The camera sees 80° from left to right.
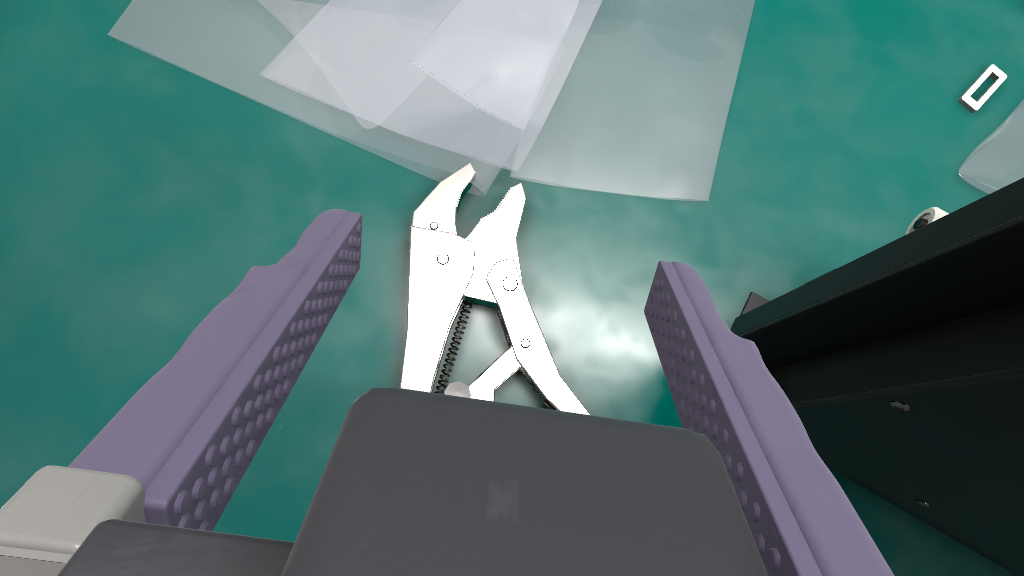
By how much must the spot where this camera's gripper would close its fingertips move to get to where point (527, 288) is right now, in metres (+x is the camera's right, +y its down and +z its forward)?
(0.008, 0.007, 0.119)

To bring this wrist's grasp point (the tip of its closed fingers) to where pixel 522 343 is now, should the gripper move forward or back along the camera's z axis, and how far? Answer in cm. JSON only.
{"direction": "forward", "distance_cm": 9.9}

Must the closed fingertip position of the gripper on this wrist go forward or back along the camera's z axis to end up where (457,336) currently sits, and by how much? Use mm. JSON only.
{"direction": "forward", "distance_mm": 105}

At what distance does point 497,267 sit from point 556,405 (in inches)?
2.63

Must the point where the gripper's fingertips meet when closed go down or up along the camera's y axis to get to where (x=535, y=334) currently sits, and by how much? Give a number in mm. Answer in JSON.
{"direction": "down", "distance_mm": 27}

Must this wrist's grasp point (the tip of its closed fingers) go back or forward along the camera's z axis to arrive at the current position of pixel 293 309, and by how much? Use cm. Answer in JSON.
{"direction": "back", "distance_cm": 5.2}

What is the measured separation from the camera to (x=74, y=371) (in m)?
0.26

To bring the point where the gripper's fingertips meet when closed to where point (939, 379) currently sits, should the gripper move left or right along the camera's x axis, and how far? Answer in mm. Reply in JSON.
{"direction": "right", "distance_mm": 118}

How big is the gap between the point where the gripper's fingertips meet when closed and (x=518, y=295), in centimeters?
10.5

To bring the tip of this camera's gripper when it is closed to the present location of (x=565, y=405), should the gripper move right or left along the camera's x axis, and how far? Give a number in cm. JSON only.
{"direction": "right", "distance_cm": 2.4}

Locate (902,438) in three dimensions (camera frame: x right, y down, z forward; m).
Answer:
(0.132, 0.051, 0.205)

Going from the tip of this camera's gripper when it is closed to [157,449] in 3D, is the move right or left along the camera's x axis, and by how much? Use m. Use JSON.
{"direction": "left", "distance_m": 0.046}

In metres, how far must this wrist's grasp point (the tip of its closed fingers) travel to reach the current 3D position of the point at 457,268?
0.11

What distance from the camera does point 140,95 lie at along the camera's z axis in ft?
0.97

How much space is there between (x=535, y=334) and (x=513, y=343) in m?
0.01

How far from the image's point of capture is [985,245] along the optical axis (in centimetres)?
14.2

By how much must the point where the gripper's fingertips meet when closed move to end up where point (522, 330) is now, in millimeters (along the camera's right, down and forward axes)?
(6, 26, 101)

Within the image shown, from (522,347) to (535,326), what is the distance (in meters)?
0.01

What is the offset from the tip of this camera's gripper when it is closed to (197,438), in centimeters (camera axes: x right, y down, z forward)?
(-4.3, 2.8, -8.4)

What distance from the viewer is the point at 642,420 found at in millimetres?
276
